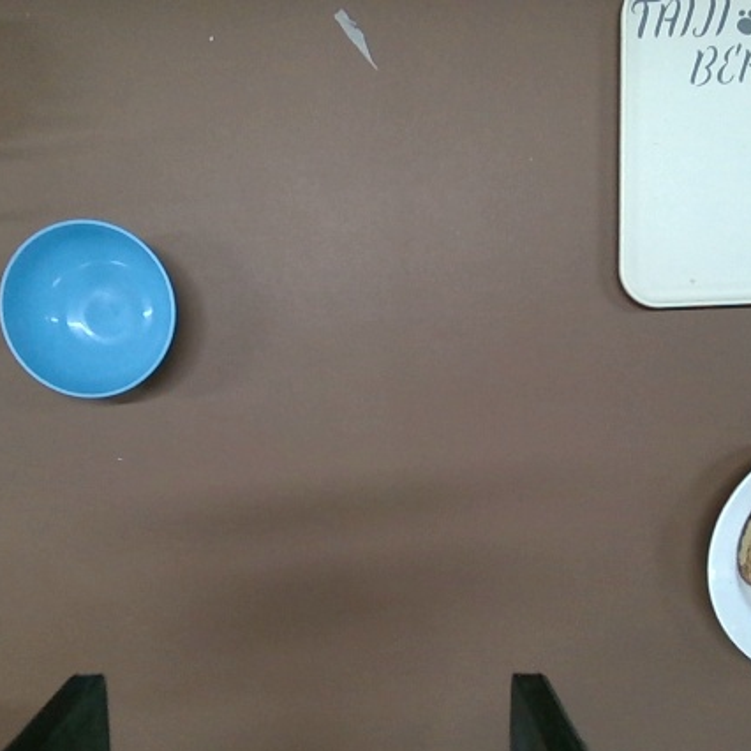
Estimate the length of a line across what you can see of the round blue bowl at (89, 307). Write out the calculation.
Real size ≈ 13.5 cm
Edge pixels: (87, 221), (87, 397)
Size in pixels = 397 - 221 = 176 px
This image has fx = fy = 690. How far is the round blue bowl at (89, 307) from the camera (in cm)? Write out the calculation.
Depth = focal length × real size / size in pixels = 690 × 13.5 / 176 = 52.9 cm
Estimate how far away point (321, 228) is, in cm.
56.5
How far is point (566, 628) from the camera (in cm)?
61.3
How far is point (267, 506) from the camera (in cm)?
59.4
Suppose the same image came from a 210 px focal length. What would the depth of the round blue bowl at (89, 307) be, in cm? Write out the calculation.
Depth = focal length × real size / size in pixels = 210 × 13.5 / 176 = 16.1 cm
